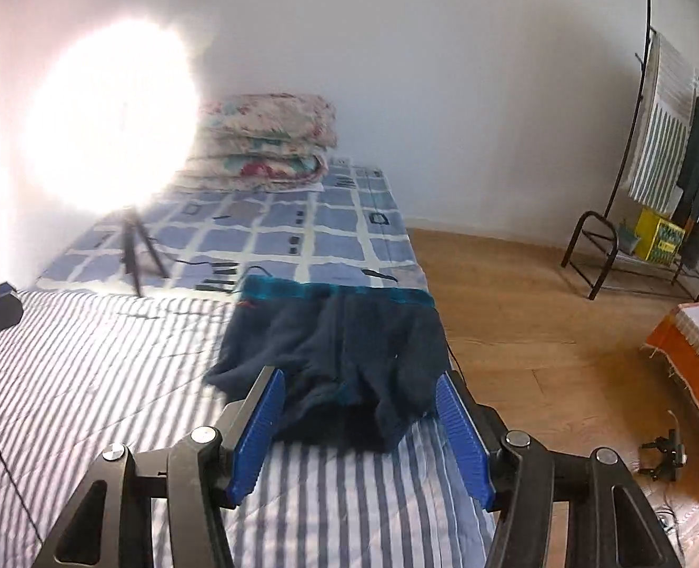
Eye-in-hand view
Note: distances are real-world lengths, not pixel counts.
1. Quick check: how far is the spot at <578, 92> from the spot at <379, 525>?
196.8 cm
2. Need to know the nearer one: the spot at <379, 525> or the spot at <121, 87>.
The spot at <379, 525>
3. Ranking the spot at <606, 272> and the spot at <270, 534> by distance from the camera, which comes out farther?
The spot at <606, 272>
